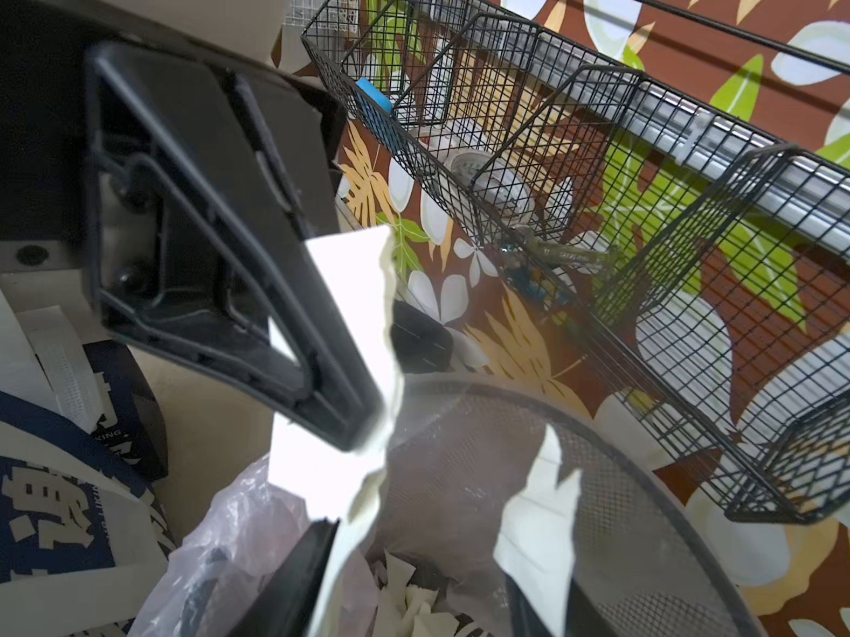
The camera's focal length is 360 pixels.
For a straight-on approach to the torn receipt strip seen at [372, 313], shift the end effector 0.4 in to the left and 2.3 in up.
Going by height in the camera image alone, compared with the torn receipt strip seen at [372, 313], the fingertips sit lower.
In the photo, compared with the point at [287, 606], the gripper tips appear higher.
